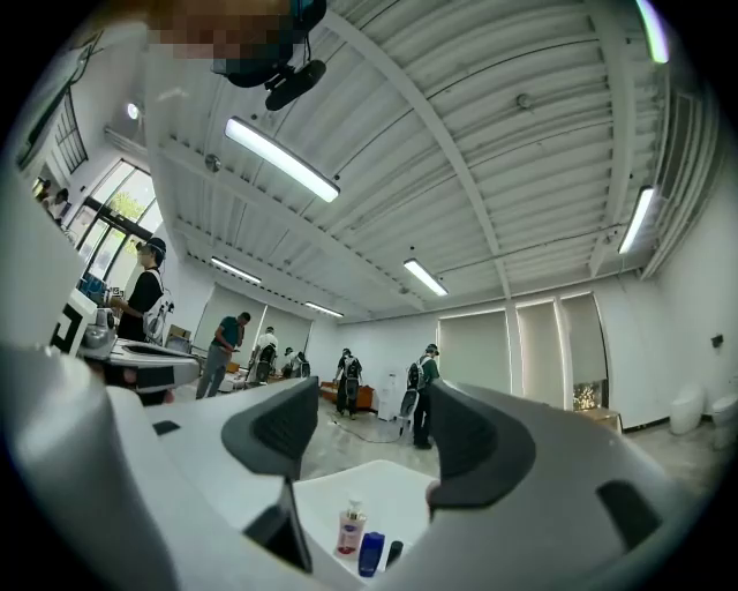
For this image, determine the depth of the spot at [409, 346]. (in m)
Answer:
approximately 4.6 metres
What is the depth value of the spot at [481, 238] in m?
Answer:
approximately 2.1 metres
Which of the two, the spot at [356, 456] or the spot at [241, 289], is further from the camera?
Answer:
the spot at [241, 289]
